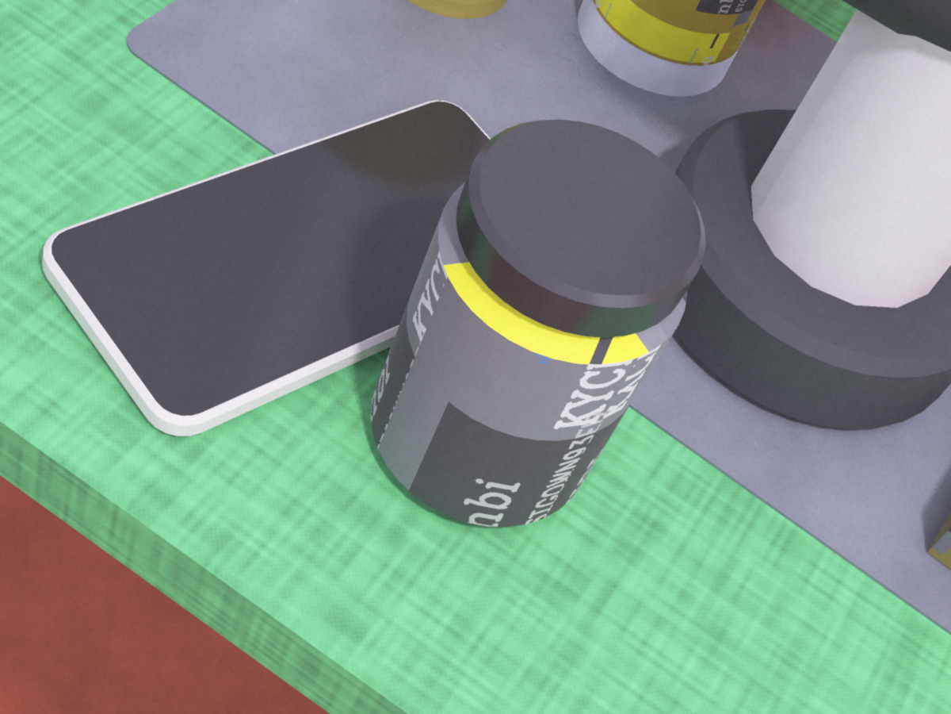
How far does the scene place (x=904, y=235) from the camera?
43.5 cm

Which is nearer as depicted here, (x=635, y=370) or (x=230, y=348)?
(x=635, y=370)

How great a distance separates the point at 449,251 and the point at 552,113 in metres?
0.18

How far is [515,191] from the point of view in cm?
35.6

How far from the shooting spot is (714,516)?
0.44 metres

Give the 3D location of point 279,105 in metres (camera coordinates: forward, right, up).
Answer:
(0.493, -0.063, 0.080)

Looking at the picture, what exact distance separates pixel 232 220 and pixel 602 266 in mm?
141

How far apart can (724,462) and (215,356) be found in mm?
152

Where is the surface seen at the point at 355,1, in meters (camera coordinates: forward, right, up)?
(0.534, -0.042, 0.123)

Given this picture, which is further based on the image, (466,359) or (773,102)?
(773,102)

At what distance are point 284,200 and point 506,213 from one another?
0.412 feet

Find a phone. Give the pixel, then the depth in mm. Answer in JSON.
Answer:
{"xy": [265, 266], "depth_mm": 441}

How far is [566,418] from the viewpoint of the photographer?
374mm

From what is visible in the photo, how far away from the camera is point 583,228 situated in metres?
0.35

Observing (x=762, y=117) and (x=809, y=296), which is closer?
(x=809, y=296)

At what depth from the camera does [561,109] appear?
530 mm

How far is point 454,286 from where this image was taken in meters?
0.36

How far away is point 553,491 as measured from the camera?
406mm
